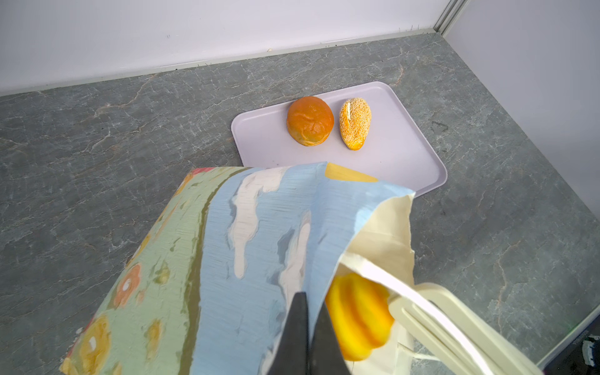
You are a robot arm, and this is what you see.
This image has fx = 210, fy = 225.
Tell me: which way should the gripper move sideways to line up with the round bun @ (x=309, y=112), left or right?
right
Does the tray @ (x=397, y=157) have to be shifted right or left in the frame to come in line with the gripper?
left
